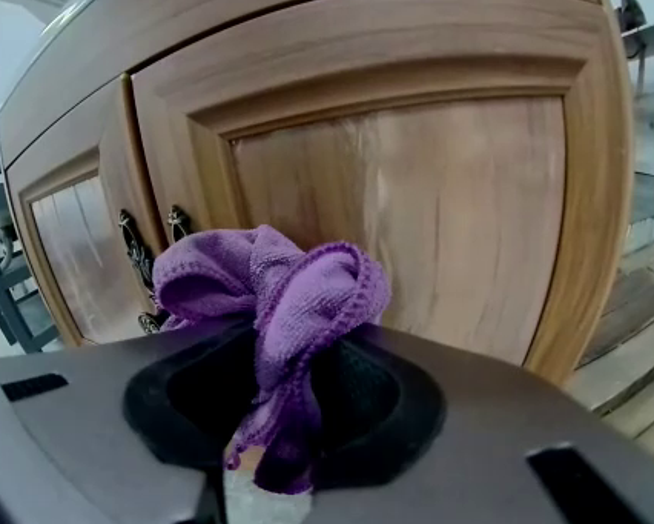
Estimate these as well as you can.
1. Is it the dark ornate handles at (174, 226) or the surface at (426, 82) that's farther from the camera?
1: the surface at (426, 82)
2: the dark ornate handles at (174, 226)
2: the dark ornate handles at (174, 226)
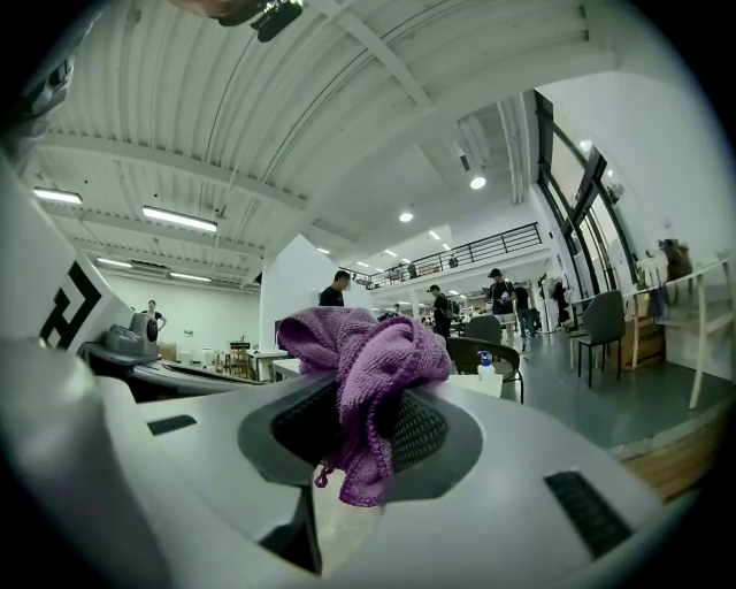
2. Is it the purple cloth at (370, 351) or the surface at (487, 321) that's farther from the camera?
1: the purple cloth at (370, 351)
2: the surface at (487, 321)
2: the surface at (487, 321)
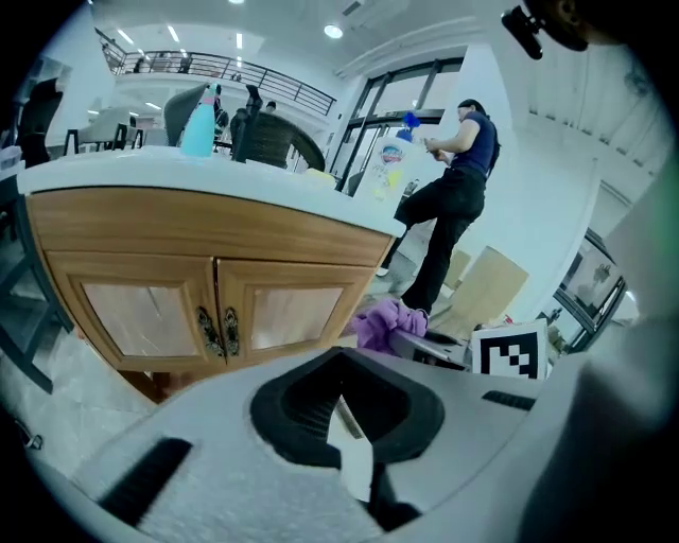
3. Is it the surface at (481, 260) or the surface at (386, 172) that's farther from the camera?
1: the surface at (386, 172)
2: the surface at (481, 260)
2: the surface at (481, 260)
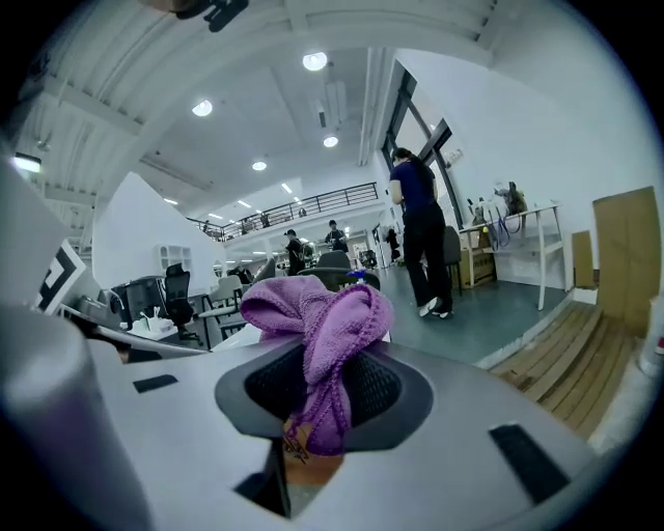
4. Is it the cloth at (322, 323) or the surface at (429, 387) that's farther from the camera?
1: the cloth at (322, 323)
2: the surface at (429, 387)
1: the cloth at (322, 323)
